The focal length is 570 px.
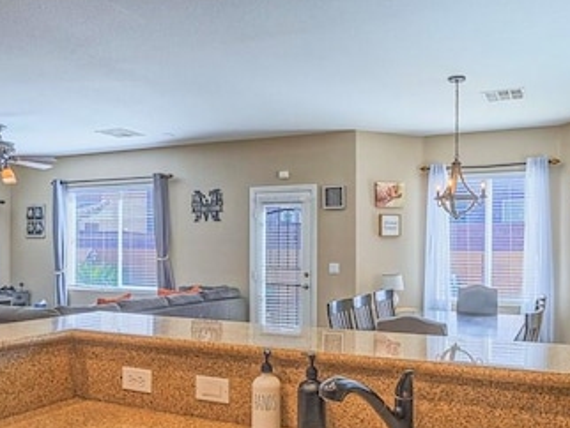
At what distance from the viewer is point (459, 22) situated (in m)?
3.26

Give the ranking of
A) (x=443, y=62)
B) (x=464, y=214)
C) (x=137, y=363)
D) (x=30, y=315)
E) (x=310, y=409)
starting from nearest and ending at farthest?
1. (x=310, y=409)
2. (x=137, y=363)
3. (x=443, y=62)
4. (x=30, y=315)
5. (x=464, y=214)

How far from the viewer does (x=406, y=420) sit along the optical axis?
128 cm

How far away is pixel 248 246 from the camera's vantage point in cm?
709

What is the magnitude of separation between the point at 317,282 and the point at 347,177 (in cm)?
125

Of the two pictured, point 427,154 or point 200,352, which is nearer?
point 200,352

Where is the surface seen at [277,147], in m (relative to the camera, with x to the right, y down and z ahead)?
(-0.08, -0.79, 7.01)

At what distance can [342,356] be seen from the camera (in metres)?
1.43

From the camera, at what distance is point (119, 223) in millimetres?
8317

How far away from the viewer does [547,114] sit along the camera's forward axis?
5.51m

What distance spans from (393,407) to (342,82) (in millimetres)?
3582

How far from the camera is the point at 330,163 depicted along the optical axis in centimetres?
659

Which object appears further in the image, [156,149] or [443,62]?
[156,149]

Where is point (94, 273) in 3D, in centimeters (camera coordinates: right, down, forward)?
(-275, 88, 843)

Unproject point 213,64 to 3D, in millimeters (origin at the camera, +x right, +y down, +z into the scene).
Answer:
(-502, -1057, 4195)

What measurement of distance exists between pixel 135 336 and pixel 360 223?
4.79m

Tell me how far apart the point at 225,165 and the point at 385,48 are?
3.85 meters

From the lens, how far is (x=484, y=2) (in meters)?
3.00

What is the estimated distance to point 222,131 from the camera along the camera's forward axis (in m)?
6.70

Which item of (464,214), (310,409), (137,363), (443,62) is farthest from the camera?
(464,214)

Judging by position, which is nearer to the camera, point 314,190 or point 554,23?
point 554,23

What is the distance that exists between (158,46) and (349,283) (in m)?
3.48

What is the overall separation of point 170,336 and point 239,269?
5.40 meters
